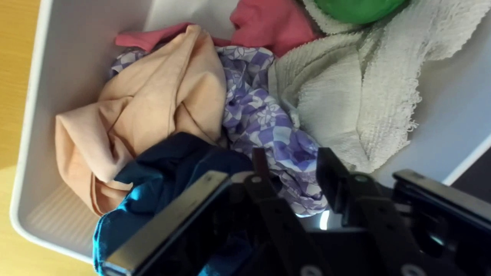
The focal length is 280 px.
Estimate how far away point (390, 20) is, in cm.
24.0
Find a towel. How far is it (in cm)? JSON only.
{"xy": [337, 107], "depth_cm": 25.6}
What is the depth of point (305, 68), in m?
0.28
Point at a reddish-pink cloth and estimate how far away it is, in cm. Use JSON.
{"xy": [272, 25], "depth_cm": 27.4}
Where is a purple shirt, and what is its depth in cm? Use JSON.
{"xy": [264, 115], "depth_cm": 23.8}
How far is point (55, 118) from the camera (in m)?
0.23
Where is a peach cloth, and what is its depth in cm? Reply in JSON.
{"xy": [165, 91], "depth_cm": 24.5}
